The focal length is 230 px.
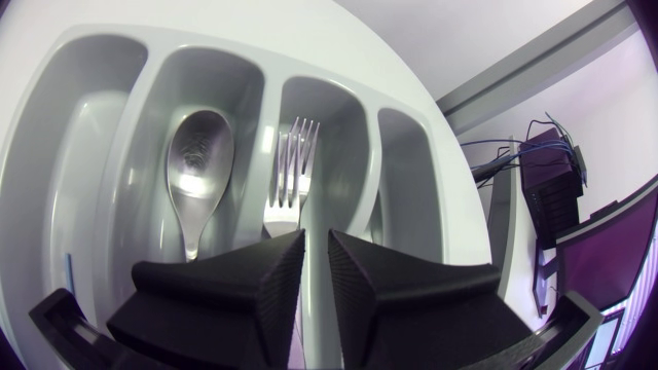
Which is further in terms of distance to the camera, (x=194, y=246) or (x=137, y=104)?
(x=194, y=246)

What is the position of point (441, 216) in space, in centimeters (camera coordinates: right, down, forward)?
(8.8, 3.1, 15.0)

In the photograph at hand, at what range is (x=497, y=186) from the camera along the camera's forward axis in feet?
2.035

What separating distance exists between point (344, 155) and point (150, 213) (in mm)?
125

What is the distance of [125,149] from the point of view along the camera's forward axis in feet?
0.225

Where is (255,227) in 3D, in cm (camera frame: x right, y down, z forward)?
(-3.2, 2.7, 11.1)

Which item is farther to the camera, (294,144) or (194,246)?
(294,144)

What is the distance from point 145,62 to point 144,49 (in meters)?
0.011

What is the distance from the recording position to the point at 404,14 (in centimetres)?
38.7

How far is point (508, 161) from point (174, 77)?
874mm

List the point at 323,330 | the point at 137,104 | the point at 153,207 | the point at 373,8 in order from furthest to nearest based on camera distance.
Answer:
the point at 373,8 → the point at 323,330 → the point at 153,207 → the point at 137,104

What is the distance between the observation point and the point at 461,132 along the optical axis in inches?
13.59

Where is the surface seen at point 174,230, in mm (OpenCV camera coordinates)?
(-84, 33, 114)

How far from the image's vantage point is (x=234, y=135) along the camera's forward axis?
135 mm

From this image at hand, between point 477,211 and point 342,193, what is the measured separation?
11.06 inches

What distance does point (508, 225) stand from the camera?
44.1 centimetres

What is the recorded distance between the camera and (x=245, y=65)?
11.1 cm

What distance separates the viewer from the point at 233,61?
10.9 cm

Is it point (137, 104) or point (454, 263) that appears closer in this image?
point (137, 104)

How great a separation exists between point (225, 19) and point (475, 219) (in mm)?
411

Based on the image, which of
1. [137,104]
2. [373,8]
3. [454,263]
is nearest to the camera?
[137,104]

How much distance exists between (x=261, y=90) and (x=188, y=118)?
0.046 meters

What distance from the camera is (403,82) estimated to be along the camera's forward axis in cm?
29.9
